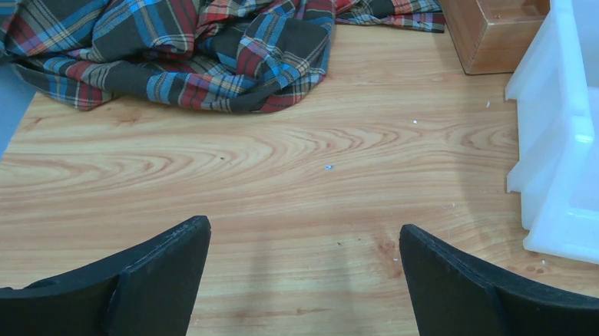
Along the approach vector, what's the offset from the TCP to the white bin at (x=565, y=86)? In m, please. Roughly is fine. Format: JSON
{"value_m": 0.08}
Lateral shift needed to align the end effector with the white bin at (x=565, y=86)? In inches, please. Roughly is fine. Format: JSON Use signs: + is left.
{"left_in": -6}
